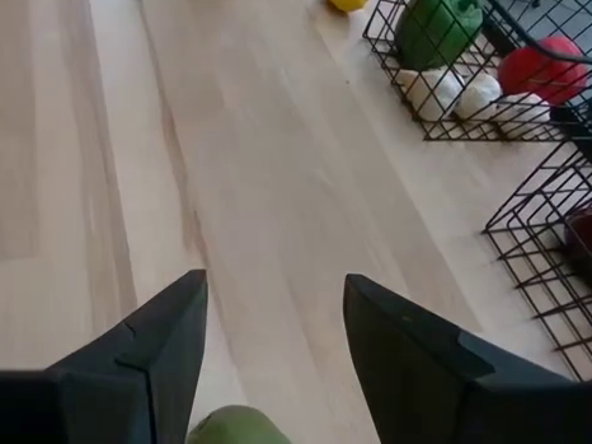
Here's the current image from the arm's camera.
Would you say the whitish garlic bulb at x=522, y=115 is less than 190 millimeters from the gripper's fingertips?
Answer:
nope
